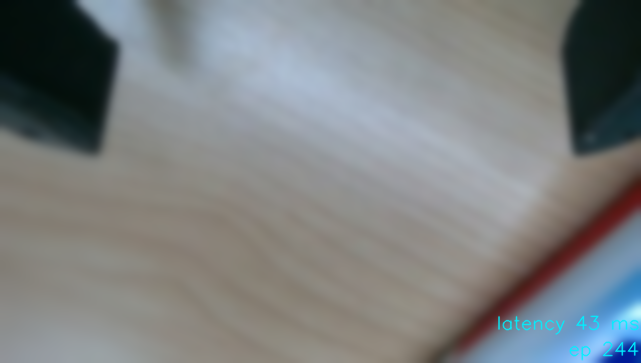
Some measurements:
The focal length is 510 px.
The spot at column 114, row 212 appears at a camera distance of 14.2 centimeters.
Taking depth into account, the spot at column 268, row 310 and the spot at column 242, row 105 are 6.3 centimeters apart.
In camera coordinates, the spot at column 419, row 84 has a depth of 12.2 centimeters.
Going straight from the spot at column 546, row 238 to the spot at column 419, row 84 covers 6.0 centimeters.
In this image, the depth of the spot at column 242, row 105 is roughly 12.7 centimeters.
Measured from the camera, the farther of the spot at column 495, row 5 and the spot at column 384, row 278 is the spot at column 384, row 278.
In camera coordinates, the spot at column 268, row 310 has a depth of 15.4 centimeters.
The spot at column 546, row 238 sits 13.9 centimeters from the camera.
